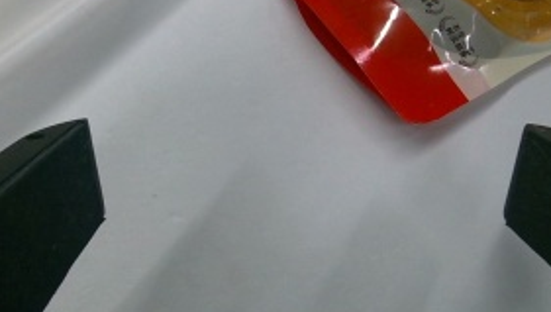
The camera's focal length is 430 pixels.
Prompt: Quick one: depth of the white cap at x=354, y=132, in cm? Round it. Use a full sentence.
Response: I can't see the white cap here.

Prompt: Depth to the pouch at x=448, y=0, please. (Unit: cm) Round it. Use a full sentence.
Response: As far as I can tell, the pouch at x=448, y=0 is 13 cm from the camera.

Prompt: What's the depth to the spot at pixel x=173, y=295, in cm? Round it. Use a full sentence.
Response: The spot at pixel x=173, y=295 has a depth from the camera of 12 cm.

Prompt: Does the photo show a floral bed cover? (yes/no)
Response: No.

